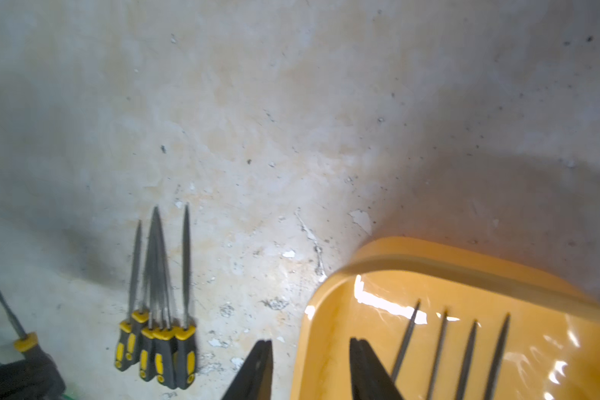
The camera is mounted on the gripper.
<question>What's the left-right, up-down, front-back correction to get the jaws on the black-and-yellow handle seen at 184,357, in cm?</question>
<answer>Left by 11.7 cm, then down by 14.4 cm, then forward by 9.8 cm</answer>
